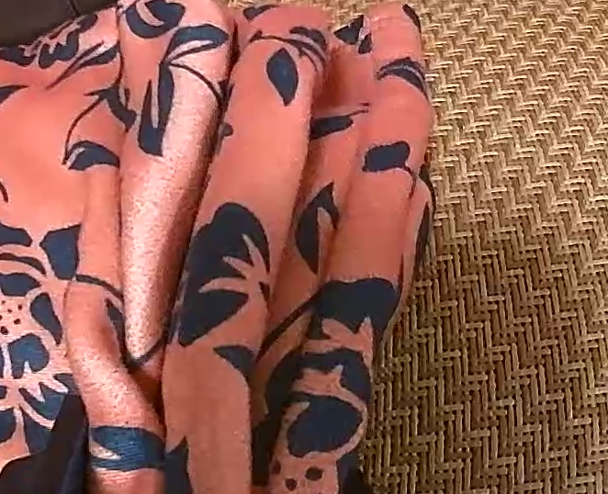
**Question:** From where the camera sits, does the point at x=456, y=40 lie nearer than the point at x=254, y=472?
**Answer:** No.

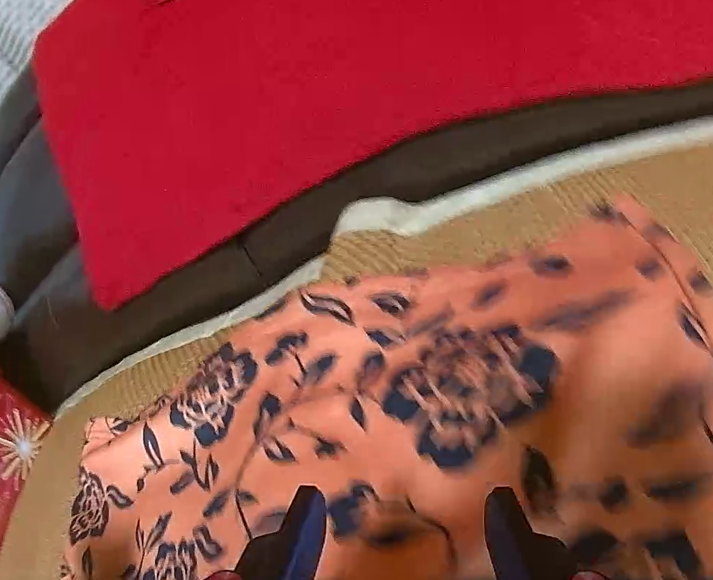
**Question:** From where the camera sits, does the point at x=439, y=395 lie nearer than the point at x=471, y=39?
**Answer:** Yes.

